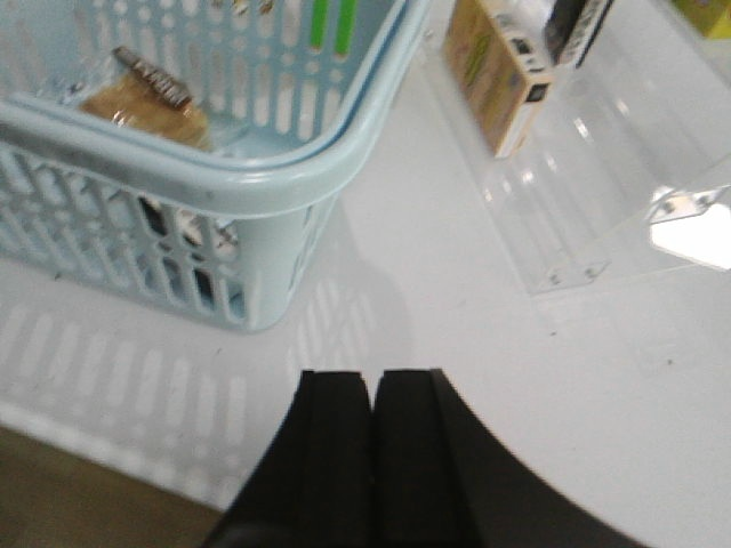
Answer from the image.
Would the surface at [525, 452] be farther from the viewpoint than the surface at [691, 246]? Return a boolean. False
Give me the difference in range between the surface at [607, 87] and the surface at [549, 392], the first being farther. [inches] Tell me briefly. Around 8 inches, I think.
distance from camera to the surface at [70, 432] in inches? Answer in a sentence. The depth is 13 inches.
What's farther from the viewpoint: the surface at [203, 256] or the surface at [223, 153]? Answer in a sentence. I think the surface at [223, 153].
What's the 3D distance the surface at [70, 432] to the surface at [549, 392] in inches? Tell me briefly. Around 12 inches, point to point.
